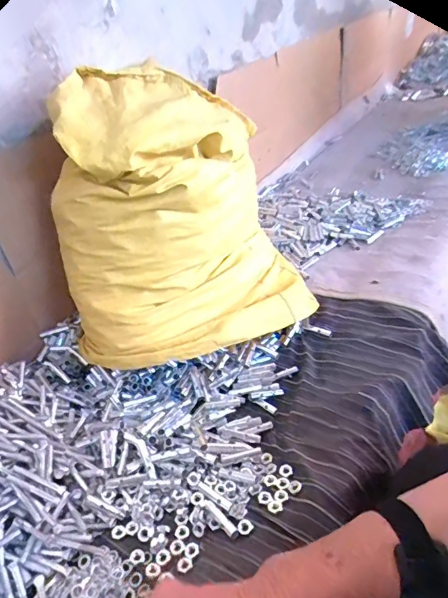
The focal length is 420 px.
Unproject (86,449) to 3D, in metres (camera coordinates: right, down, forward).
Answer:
(-0.159, 0.173, 0.489)

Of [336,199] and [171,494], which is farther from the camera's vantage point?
[336,199]

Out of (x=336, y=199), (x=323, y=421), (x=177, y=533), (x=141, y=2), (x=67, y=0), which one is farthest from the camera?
(x=336, y=199)

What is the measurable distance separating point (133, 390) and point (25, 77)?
42.9 centimetres

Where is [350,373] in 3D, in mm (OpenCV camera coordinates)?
(163, 95, 546)

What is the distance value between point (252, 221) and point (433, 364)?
320mm

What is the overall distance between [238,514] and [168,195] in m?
0.341

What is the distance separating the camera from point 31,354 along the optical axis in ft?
2.073

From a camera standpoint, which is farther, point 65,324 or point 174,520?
point 65,324

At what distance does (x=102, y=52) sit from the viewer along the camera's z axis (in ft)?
2.104

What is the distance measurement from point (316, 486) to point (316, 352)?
20.6 cm

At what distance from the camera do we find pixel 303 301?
662 mm

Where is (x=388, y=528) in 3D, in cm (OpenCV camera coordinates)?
(12.0, 16.8, 31.2)

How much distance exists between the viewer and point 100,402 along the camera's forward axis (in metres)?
0.552

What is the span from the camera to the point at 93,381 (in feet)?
1.880

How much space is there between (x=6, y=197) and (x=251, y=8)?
65.2 cm

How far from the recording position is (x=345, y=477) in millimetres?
430

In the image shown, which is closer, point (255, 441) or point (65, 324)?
point (255, 441)

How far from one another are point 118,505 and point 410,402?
0.363 meters

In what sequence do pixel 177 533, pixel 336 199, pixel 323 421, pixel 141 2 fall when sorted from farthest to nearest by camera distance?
pixel 336 199
pixel 141 2
pixel 323 421
pixel 177 533

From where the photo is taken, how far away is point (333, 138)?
4.025 ft

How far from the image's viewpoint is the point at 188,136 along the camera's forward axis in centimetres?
49.3

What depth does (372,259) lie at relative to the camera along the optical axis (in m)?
0.763
